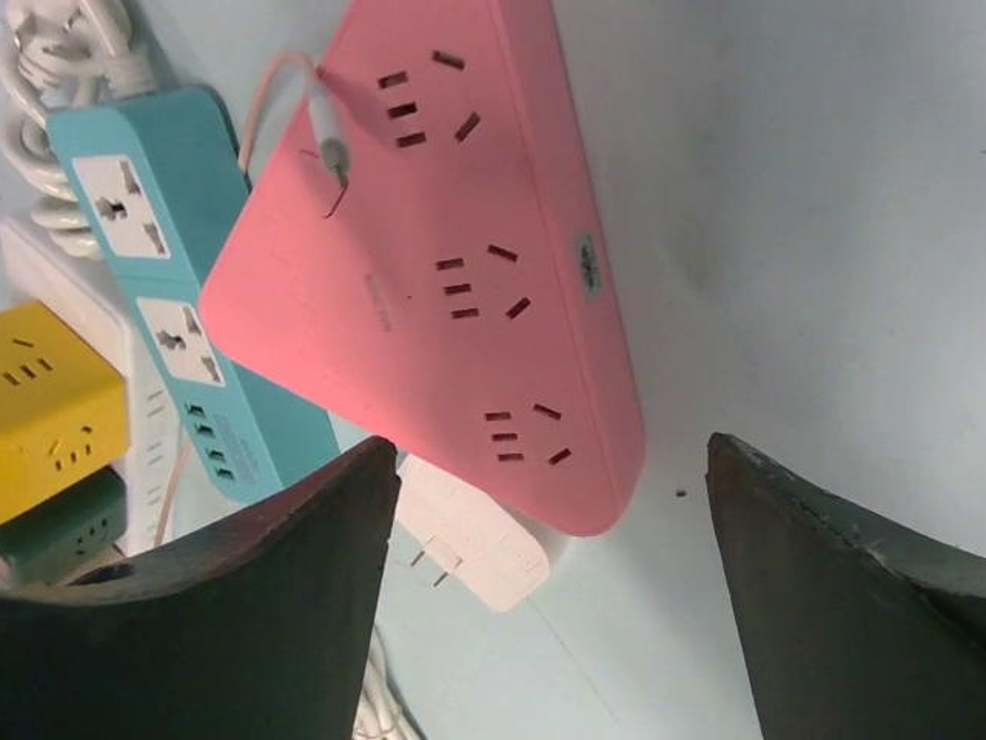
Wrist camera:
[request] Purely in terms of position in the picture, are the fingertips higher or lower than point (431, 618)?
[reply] higher
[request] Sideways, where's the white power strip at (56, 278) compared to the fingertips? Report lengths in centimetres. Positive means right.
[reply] -20.5
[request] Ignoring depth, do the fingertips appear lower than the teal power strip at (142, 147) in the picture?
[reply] yes
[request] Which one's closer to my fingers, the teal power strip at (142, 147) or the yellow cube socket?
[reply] teal power strip
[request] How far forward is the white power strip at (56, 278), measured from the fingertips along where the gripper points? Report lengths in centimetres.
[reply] 12.0
